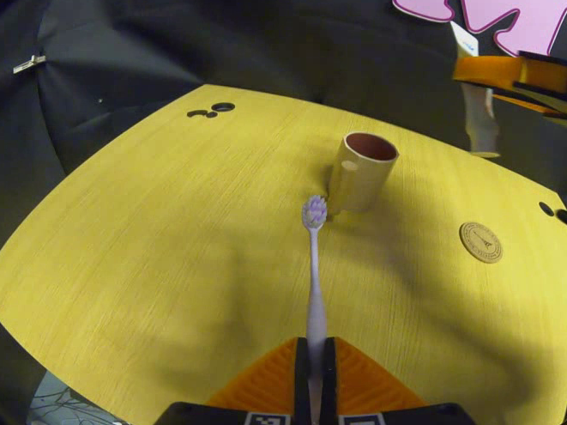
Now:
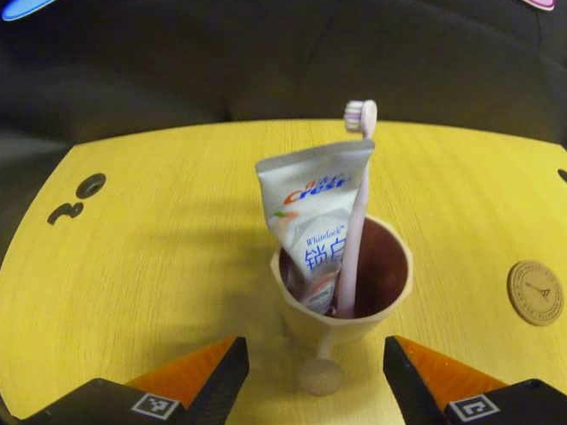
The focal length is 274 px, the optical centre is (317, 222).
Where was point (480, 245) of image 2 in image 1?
[447, 202]
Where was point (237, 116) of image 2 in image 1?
[326, 102]
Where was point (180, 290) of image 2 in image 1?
[274, 163]
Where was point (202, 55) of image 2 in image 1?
[323, 60]
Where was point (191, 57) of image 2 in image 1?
[317, 59]
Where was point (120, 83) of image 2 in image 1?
[267, 58]
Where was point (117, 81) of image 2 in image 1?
[265, 55]
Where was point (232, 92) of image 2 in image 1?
[331, 87]
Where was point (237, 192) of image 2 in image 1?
[316, 142]
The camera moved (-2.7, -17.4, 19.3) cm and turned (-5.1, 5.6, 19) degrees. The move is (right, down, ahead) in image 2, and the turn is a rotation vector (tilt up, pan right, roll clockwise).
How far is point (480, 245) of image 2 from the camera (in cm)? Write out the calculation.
In image 1: (447, 202)
Lens distortion: too large to triangulate
Depth ≈ 26.7 cm
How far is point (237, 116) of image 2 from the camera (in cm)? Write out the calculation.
In image 1: (326, 102)
Lens distortion: too large to triangulate
Depth ≈ 36.4 cm
